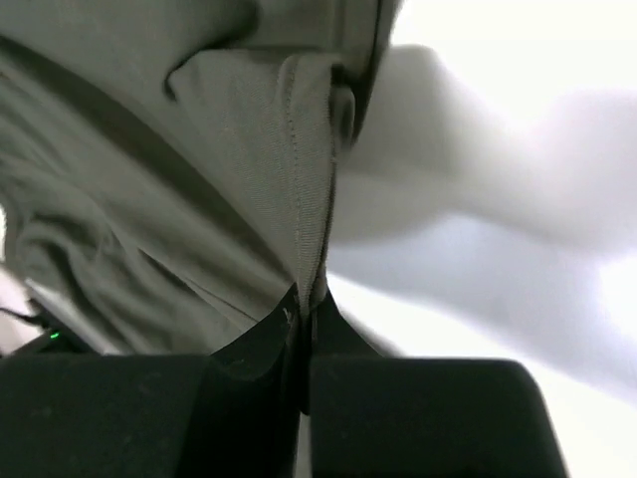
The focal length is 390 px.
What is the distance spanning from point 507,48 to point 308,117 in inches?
2.73

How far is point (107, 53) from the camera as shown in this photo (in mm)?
221

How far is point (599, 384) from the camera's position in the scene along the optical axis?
154 millimetres

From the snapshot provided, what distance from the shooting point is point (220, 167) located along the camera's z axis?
20.9 centimetres

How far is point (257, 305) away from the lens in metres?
0.23

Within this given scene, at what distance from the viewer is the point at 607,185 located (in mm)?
124

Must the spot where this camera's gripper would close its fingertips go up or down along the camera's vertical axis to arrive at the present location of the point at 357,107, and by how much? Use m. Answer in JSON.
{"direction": "up", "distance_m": 0.072}

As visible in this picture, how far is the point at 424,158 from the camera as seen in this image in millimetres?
155

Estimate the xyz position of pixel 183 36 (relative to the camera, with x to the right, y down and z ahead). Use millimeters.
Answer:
(-66, -91, 177)

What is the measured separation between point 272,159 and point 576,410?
17.0 cm

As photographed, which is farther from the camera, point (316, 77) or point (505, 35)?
point (316, 77)

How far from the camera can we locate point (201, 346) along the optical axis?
0.966ft

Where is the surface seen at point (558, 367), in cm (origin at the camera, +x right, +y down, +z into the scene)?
(9.6, 5.5, 16.1)

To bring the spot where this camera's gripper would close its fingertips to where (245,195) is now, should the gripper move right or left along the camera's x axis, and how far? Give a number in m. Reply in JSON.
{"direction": "left", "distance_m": 0.037}

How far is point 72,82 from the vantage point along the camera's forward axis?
9.92 inches

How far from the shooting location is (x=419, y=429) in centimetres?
3.0

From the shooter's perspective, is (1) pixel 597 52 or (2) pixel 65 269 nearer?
(1) pixel 597 52

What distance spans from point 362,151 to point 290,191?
0.119 feet

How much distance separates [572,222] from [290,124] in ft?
0.35

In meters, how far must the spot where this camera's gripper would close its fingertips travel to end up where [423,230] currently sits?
0.06

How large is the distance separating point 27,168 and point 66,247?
0.08 m

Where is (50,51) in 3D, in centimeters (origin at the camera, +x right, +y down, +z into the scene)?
(-18.0, -12.0, 25.0)

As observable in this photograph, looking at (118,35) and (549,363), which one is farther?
(118,35)

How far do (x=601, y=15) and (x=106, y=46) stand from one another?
235 mm

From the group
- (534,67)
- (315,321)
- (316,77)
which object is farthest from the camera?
(316,77)

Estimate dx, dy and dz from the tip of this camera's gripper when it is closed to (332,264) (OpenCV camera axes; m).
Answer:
(0.009, -0.004, 0.059)

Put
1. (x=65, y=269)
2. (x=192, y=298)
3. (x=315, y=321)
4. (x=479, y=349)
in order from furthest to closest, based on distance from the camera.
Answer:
1. (x=65, y=269)
2. (x=192, y=298)
3. (x=479, y=349)
4. (x=315, y=321)
